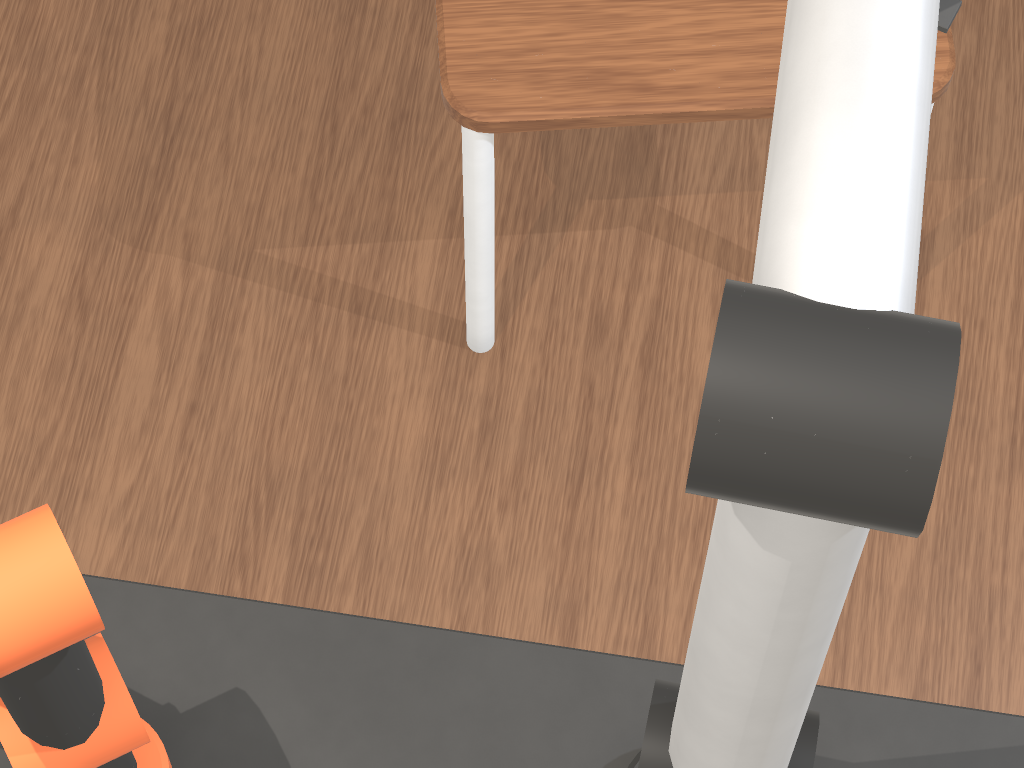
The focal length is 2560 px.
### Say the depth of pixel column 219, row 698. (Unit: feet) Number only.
5.5

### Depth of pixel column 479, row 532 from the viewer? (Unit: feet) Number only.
8.1

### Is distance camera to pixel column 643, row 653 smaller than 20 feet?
Yep

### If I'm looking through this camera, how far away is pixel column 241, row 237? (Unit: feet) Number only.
8.6

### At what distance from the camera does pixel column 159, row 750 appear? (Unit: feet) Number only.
5.3

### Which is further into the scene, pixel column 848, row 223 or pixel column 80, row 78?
pixel column 80, row 78

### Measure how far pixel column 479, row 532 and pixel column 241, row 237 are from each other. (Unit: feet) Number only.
1.3

